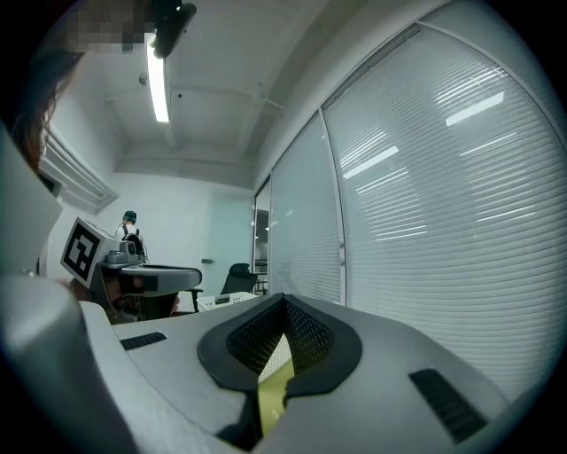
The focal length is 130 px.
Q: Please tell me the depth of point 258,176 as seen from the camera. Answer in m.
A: Roughly 2.520 meters.
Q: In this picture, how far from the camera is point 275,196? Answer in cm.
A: About 164.2 centimeters.
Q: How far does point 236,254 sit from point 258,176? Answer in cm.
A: approx 157.7 centimeters
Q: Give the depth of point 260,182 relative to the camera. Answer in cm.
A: I'd estimate 228.1 centimeters.
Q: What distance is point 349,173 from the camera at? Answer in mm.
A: Close to 699 millimeters.
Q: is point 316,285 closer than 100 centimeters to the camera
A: Yes.
